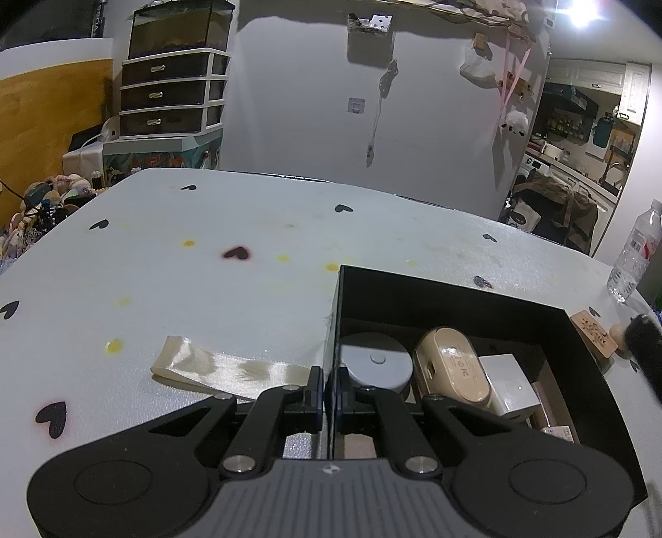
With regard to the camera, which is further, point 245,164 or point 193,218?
point 245,164

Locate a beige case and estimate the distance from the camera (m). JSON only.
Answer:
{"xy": [453, 366], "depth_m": 0.181}

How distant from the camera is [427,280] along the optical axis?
0.656ft

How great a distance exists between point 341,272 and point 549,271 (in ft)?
1.44

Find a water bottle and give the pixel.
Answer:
(633, 257)

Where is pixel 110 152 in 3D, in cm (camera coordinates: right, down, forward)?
(-70.3, -47.8, 71.7)

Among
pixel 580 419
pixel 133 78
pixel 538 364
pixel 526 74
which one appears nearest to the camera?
pixel 580 419

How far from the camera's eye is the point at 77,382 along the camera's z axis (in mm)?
161

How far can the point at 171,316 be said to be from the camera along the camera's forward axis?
0.23 m

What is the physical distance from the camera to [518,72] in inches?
27.78

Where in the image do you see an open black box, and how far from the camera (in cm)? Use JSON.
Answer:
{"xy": [455, 298], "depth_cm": 20.8}

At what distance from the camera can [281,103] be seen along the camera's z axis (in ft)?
2.99

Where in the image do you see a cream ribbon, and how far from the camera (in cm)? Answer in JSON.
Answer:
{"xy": [215, 368], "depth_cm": 19.6}

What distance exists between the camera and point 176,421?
0.245ft

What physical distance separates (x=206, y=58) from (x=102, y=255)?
2.472 ft

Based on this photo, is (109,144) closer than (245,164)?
Yes

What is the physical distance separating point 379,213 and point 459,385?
0.34m

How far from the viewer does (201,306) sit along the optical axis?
0.25m

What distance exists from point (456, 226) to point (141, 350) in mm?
477

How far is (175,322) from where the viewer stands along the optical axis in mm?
227

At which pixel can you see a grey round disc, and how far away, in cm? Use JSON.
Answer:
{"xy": [375, 364], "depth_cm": 20.3}

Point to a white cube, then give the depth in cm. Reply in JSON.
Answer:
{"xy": [511, 387], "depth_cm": 18.7}

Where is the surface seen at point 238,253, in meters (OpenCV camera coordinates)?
(-0.097, -0.052, 0.315)
